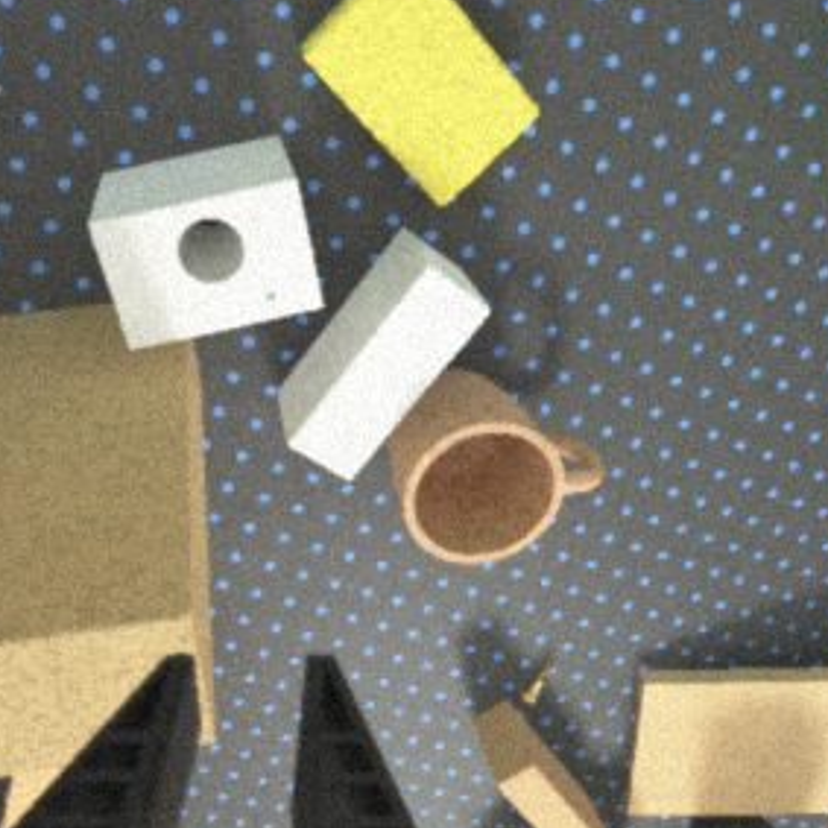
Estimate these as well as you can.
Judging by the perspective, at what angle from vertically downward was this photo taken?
30 degrees
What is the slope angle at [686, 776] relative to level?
11 degrees
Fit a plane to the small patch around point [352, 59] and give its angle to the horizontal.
0 degrees
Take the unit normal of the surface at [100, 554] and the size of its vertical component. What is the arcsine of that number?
0 degrees
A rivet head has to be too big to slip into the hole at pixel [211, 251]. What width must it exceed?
2.5 centimetres
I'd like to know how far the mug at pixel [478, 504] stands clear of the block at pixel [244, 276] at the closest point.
8.4 centimetres
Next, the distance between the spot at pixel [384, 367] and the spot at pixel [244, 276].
8.0 centimetres
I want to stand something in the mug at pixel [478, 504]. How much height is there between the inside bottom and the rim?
6.4 centimetres
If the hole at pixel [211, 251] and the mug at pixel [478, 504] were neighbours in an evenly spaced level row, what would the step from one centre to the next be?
16.7 centimetres
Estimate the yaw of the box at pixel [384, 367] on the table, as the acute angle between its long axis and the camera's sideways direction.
51 degrees
